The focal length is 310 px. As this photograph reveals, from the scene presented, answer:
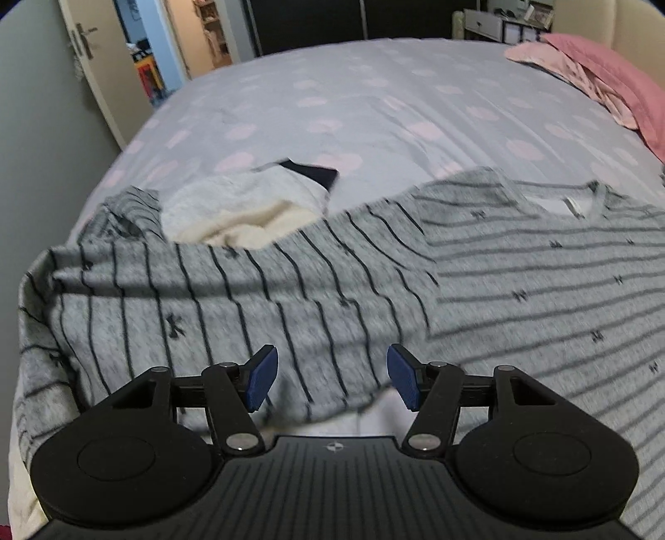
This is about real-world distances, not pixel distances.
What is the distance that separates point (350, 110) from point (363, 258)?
1.356 ft

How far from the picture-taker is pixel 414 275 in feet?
0.876

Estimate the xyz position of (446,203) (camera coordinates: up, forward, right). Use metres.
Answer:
(0.083, 0.318, 0.119)

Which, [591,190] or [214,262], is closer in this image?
[214,262]

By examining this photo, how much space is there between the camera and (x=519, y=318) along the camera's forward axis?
0.789 ft

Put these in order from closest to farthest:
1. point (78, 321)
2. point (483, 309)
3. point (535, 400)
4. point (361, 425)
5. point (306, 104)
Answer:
point (535, 400), point (78, 321), point (361, 425), point (483, 309), point (306, 104)

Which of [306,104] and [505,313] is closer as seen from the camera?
[505,313]

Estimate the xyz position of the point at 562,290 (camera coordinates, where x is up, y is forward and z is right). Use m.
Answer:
(-0.011, 0.254, 0.227)

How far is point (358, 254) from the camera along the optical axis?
27.7 centimetres

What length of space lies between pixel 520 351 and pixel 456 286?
82 millimetres

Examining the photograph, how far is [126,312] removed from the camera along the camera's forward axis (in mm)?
164

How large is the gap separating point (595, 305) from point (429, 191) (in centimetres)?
22.2

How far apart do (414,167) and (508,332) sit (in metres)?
0.265

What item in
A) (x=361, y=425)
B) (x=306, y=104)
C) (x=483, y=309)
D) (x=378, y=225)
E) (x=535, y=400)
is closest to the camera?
(x=535, y=400)

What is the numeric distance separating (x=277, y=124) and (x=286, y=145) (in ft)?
0.333

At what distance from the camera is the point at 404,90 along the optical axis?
59.6cm

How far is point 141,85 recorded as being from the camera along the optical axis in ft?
5.316

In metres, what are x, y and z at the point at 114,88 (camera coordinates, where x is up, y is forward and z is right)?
(1.127, 1.229, -1.306)

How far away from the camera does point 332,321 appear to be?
21.8 cm

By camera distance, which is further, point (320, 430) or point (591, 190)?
point (591, 190)

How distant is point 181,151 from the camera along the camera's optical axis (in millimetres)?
553

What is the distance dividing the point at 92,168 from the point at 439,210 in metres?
1.782

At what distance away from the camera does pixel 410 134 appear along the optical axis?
46.4 cm
